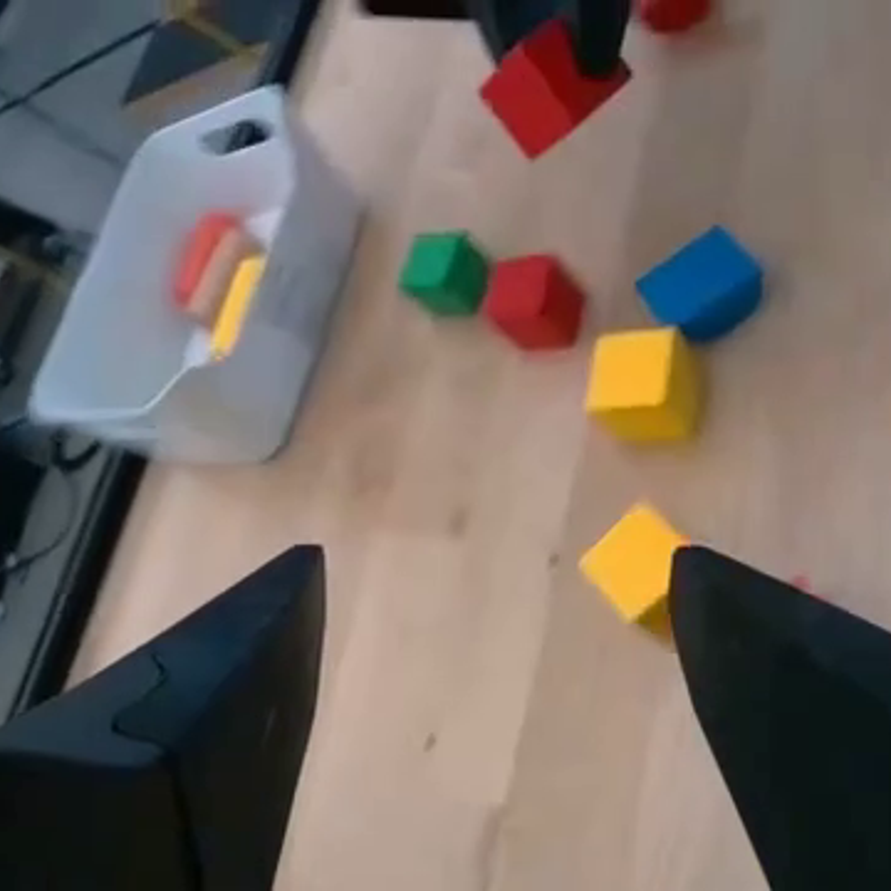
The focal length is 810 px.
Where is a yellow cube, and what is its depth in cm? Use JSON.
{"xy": [642, 399], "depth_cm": 28.0}
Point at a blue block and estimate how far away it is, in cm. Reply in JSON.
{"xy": [701, 288], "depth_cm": 29.3}
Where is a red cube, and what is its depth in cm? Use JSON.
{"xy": [543, 97], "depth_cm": 15.1}
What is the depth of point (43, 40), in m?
4.246
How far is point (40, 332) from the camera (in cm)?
280.7
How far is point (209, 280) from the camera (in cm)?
48.4
